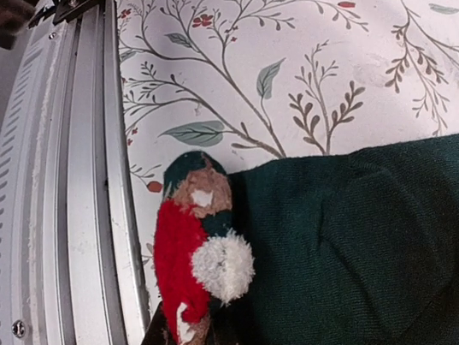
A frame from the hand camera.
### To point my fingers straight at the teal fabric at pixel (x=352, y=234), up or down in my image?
up

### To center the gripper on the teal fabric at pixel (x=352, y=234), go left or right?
right

